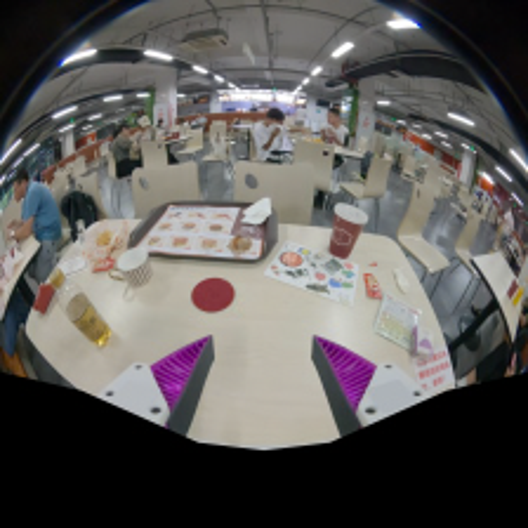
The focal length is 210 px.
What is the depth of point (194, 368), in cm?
9.7
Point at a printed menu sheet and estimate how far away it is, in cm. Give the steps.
Position in the image: (321, 274)
Opposite edges: (277, 258), (355, 286)
Size in the image = √((355 - 277)² + (286 - 258)²) = 83 px
Real size ≈ 20.3 cm
Depth = focal length · real size / size in the image = 210 · 20.3 / 83 = 51.4 cm
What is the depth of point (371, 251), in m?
0.56
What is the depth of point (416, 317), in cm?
38.0
